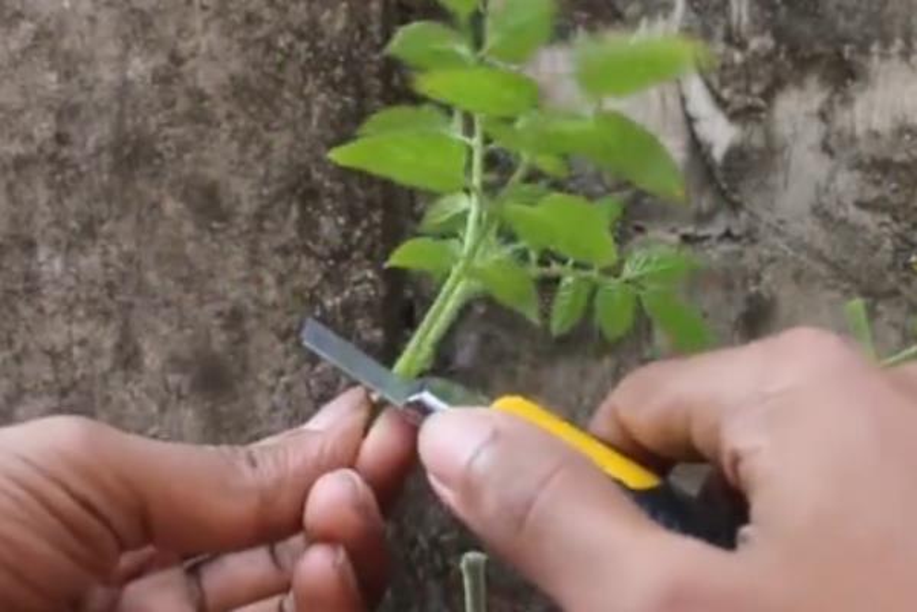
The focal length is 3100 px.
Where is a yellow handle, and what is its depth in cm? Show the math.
Pixel: (581, 442)
Opposite edges: (500, 398), (657, 485)
Size in the image = √((657 − 500)² + (485 − 398)²) = 179 px
Physical size ≈ 3.9 cm
Depth = focal length × physical size / size in the image = 3100 × 3.9 / 179 = 67.5 cm
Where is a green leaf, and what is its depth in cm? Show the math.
Pixel: (408, 159)
Opposite edges: (332, 150), (463, 166)
Size in the image = √((463 − 332)² + (166 − 150)²) = 132 px
Physical size ≈ 3.0 cm
Depth = focal length × physical size / size in the image = 3100 × 3.0 / 132 = 70.5 cm
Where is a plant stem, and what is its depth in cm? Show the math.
Pixel: (454, 279)
Opposite edges: (414, 377), (479, 117)
Size in the image = √((479 − 414)² + (377 − 117)²) = 268 px
Physical size ≈ 6.4 cm
Depth = focal length × physical size / size in the image = 3100 × 6.4 / 268 = 74.0 cm
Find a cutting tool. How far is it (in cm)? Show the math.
Pixel: (546, 419)
Opposite edges: (301, 334), (738, 527)
Size in the image = √((738 − 301)² + (527 − 334)²) = 478 px
Physical size ≈ 10.3 cm
Depth = focal length × physical size / size in the image = 3100 × 10.3 / 478 = 66.8 cm
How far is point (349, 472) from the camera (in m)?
0.723
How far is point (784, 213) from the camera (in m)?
0.816
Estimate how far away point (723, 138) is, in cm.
81.6
